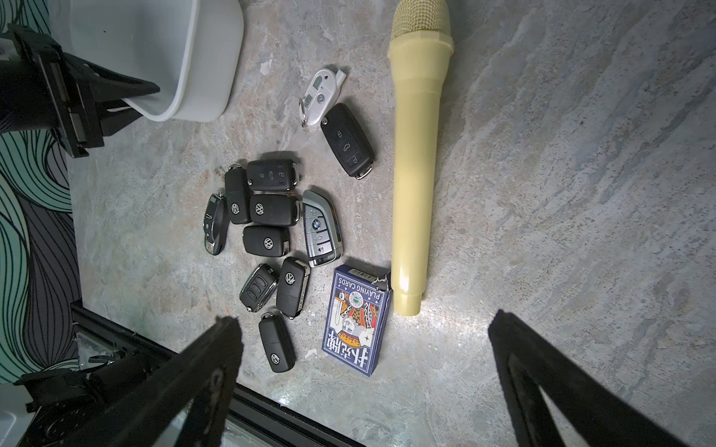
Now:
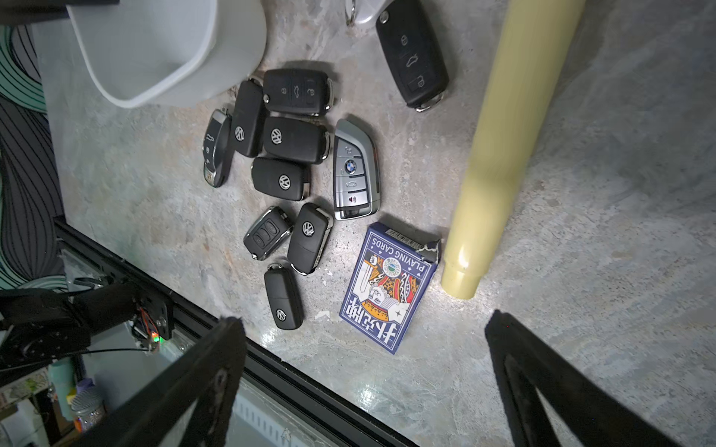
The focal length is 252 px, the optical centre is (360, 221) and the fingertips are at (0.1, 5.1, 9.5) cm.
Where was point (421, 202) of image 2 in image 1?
[373, 243]
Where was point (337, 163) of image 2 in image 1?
[306, 223]
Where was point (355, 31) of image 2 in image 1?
[309, 128]
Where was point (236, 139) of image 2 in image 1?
[232, 213]
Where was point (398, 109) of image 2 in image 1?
[346, 178]
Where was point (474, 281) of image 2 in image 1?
[416, 299]
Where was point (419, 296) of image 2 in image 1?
[382, 321]
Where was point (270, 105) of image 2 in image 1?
[253, 187]
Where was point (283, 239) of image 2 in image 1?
[272, 290]
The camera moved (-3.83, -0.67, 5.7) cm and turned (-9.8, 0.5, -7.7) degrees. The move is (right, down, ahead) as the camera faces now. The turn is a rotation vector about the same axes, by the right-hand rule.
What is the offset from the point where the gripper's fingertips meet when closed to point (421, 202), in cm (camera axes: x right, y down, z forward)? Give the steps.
Match in image 1: (373, 243)
Lens distortion: small
With the camera's turn undone = (373, 243) rotated by (9.8, -0.5, 7.7) degrees = (371, 201)
Parallax in x = 371 - 421 = -50 px
Pixels from centre = 371 - 360 = 11 px
Depth = (focal length * move right - pixels from centre * move ahead) / parallax = (252 * (-3.83) - 11 * 5.7) / (-50) = (-965.16 - 62.7) / (-50) = -1027.86 / (-50) = 20.6 cm
Right of the camera = (x - centre x) * depth / focal length = (421 - 360) * 20.6 / 252 = 5.0 cm
Down from the camera = (y - centre y) * depth / focal length = (202 - 221) * 20.6 / 252 = -1.6 cm
From the fingertips = (right, down, depth) - fingertips = (5.0, -1.6, 20.6) - (0.1, 5.1, 9.5) = (4.9, -6.7, 11.1) cm
Would the fingertips close on that exact spot? no
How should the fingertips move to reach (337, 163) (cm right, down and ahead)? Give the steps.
Match in image 1: (306, 223)
Lens distortion: small
With the camera's turn undone = (306, 223) rotated by (9.8, -0.5, 7.7) degrees = (306, 172)
Parallax in x = 306 - 337 = -31 px
Pixels from centre = 306 - 360 = -54 px
Depth = (focal length * move right - pixels from centre * move ahead) / parallax = (252 * (-3.83) - (-54) * 5.7) / (-31) = (-965.16 - (-307.8)) / (-31) = -657.36 / (-31) = 21.2 cm
Right of the camera: about -1.9 cm
Down from the camera: about -4.6 cm
From the fingertips = (right, down, depth) - fingertips = (-1.9, -4.6, 21.2) - (0.1, 5.1, 9.5) = (-2.0, -9.7, 11.7) cm
Would the fingertips close on that exact spot? no
